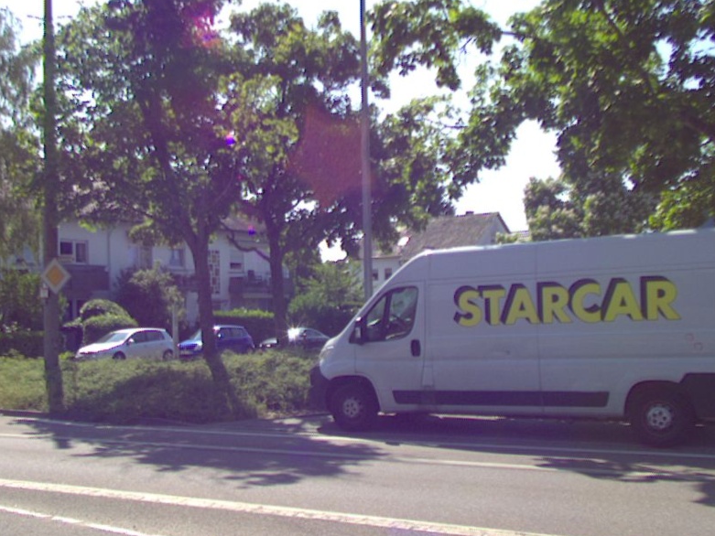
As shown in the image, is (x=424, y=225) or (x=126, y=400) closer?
(x=126, y=400)

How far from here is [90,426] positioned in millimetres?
14562

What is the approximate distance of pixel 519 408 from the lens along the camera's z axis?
11.6m

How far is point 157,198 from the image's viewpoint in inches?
684

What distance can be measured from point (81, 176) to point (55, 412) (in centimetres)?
462

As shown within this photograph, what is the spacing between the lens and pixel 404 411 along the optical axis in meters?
12.4

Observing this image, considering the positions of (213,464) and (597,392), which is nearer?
(213,464)

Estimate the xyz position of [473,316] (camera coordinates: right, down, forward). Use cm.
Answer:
(145, 61, 1190)

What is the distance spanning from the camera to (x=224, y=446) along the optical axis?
1151 cm

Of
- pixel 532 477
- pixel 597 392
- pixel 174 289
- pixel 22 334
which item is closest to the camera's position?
pixel 532 477

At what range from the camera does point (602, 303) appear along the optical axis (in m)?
11.2

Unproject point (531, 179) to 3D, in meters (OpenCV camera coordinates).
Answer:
(6.78, -3.35, 37.36)

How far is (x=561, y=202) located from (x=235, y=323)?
54.0 feet

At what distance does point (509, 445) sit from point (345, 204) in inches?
532

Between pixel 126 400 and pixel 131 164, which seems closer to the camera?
pixel 126 400

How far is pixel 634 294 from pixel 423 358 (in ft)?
8.97

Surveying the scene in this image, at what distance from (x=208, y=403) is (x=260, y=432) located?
165 centimetres

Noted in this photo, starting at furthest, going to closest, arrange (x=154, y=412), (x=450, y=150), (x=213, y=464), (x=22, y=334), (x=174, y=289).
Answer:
(x=174, y=289) → (x=22, y=334) → (x=450, y=150) → (x=154, y=412) → (x=213, y=464)

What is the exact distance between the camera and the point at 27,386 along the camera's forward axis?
55.1 ft

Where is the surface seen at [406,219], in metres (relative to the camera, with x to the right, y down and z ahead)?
(1.19, -1.19, 24.01)

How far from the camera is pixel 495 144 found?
16324mm

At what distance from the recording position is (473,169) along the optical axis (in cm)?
1670

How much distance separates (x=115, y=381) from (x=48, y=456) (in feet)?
21.1
